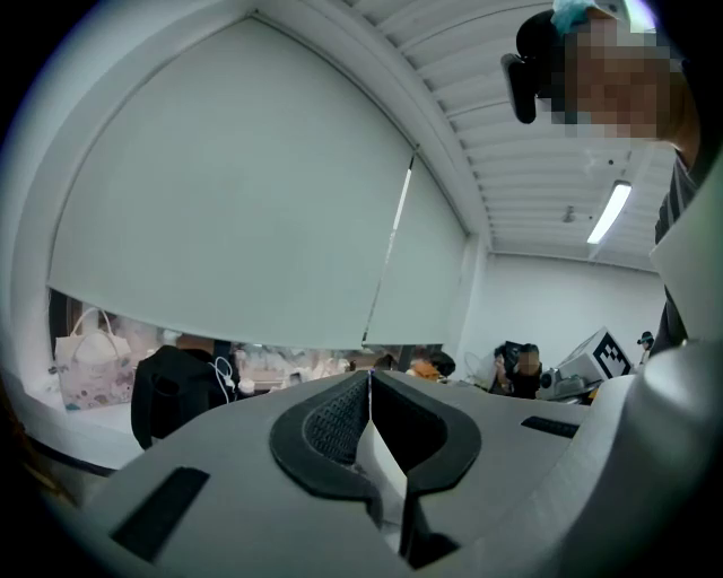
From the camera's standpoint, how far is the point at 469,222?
87.98 inches

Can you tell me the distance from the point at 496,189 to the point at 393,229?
5.978ft

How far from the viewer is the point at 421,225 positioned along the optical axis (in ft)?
4.880

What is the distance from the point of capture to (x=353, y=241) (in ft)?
3.233

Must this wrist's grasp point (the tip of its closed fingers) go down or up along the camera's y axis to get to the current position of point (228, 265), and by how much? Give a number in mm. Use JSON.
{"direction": "up", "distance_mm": 140}

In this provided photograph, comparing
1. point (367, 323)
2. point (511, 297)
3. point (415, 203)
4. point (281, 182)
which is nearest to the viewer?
point (281, 182)

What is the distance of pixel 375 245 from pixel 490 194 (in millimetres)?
2081

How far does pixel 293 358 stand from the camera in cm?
108.8

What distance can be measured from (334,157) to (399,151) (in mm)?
689

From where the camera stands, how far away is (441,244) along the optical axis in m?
1.823

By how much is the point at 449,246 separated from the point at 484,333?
183.9 centimetres

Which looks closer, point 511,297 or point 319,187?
point 319,187

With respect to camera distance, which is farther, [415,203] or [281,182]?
[415,203]

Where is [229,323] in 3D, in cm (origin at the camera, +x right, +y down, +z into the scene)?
(-56.0, 14.8, 59.0)

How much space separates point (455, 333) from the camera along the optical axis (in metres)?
2.278

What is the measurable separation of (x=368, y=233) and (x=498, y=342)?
9.850 feet

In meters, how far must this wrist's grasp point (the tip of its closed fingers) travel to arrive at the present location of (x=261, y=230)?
0.759

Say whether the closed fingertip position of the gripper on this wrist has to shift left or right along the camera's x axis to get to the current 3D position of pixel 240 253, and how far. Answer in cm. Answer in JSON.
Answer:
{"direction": "left", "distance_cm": 51.7}

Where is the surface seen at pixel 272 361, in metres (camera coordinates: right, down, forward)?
(-0.621, 0.498, 1.010)

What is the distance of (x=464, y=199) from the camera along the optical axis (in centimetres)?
182.6

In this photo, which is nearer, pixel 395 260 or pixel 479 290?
pixel 395 260

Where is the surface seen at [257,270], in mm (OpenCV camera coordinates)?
(-461, -73, 653)

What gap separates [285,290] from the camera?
75.0 centimetres

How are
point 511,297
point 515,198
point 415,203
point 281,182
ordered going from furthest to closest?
point 511,297 → point 515,198 → point 415,203 → point 281,182

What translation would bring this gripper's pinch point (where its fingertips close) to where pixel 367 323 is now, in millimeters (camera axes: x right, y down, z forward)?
(6, 193, 1046)

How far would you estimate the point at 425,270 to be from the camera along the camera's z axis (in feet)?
5.317

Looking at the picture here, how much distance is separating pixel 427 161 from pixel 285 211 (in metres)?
1.514
